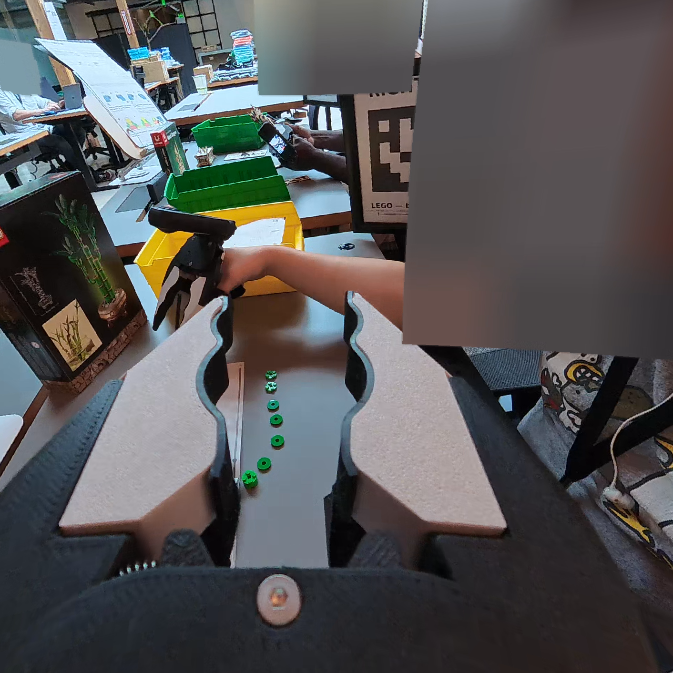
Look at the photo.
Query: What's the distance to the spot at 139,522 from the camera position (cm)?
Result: approx. 6.0 centimetres
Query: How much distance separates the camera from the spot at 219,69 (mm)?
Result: approx. 3812 millimetres
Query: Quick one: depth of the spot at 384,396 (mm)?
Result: approx. 90 millimetres
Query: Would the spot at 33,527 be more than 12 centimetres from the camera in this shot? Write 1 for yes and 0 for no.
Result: 0
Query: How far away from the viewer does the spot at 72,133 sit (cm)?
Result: approx. 374.6 centimetres
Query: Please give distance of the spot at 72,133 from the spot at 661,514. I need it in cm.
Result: approx. 515.7 centimetres
